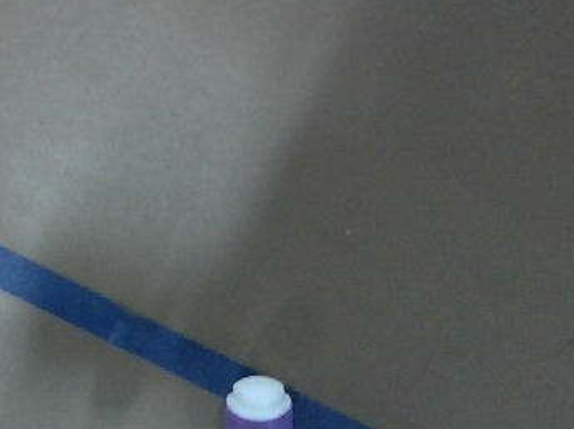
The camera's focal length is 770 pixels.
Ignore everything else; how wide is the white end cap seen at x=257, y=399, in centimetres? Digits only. 1.5
